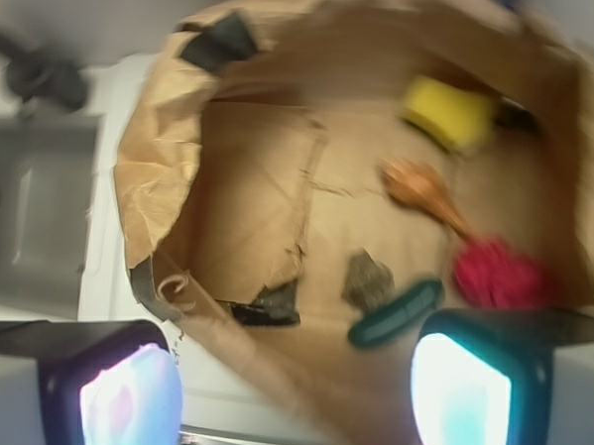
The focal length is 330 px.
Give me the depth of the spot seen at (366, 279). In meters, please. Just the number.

0.214

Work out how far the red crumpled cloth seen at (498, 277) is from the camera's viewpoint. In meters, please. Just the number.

0.200

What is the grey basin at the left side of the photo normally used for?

It looks like a sink, which is normally used for washing things.

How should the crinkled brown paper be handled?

Gently, so it does not tear.

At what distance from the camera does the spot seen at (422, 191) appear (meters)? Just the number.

0.223

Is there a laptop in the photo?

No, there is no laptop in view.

